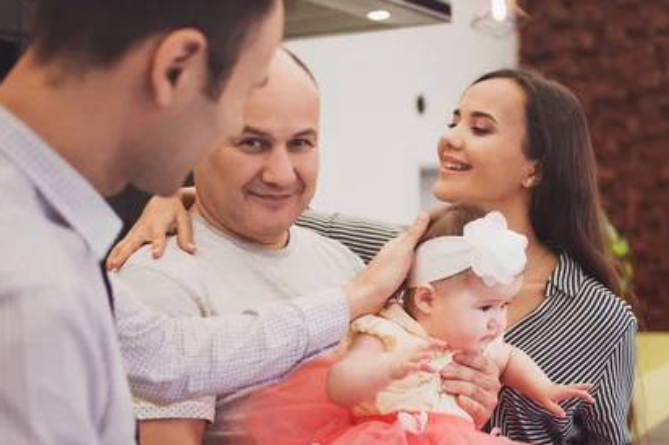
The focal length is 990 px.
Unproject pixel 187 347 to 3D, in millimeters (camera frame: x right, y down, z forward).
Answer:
(-180, 153, 1209)

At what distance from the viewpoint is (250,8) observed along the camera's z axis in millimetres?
932

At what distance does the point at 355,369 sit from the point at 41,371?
79cm

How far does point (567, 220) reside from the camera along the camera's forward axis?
7.07 feet

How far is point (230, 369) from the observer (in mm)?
1215

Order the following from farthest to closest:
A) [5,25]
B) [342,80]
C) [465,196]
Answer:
[342,80] > [5,25] > [465,196]

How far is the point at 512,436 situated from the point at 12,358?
134 cm

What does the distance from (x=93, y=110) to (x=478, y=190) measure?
1343mm

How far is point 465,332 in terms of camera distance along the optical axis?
5.21 ft

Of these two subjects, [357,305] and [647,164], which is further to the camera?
[647,164]

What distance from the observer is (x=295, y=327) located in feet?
4.16

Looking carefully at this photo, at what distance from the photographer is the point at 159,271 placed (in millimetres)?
1629

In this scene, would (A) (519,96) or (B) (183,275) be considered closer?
(B) (183,275)

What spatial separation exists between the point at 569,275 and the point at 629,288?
0.43 m

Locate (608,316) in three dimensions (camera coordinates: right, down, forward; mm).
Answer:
(544, 187, 1987)

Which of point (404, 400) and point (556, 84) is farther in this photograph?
point (556, 84)

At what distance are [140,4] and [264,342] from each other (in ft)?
1.69

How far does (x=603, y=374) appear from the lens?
6.39 feet

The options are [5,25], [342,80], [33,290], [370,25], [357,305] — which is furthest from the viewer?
[342,80]

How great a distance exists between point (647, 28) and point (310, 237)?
6.79 metres

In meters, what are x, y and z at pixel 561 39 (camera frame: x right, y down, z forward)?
(1.90, -1.53, 8.30)

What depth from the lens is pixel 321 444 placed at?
61.0 inches

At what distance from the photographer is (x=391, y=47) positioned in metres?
6.51
